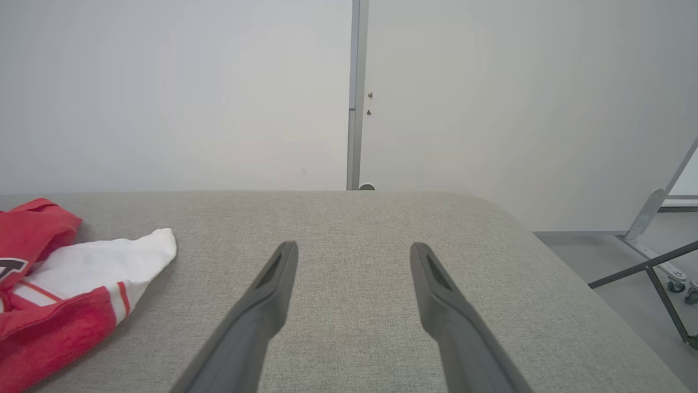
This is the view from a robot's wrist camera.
Where along the depth axis is the surface at (227, 363), counting from the camera (centimetres)?
=> 6.5 cm
Calculate the distance from the surface at (591, 328) to the surface at (311, 89). [centimetres]
=> 55.9 cm
So how far is the surface at (538, 124) from the surface at (289, 218) (centimetres)?
=> 71.0 cm
In this picture, how far from the camera is the surface at (591, 328) (centimetres)?
=> 26.2 cm
In terms of distance from the camera, does the surface at (289, 218) exceed the surface at (538, 124)?
=> no
Find the distance between the surface at (459, 115) and the camera. [centimetres]
=> 71.0 cm
The surface at (311, 89) closer than 20 cm to the lens?
=> no
What's the camera's distance to the surface at (288, 48) (centimetres)?
=> 54.0 cm
